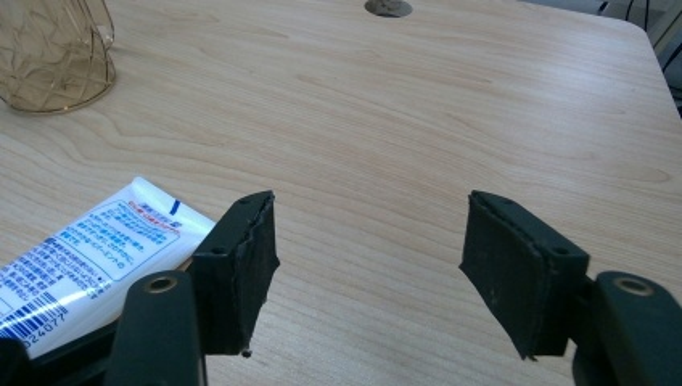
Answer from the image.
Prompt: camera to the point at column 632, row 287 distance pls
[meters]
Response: 0.063 meters

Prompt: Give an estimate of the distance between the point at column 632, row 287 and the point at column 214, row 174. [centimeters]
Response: 18.8 centimeters

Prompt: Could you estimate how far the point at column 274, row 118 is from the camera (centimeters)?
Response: 23.4 centimeters

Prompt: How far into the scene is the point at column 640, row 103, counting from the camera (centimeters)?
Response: 26.4 centimeters

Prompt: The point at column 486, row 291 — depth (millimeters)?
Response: 91 millimeters

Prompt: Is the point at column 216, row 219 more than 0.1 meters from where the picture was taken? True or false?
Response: True

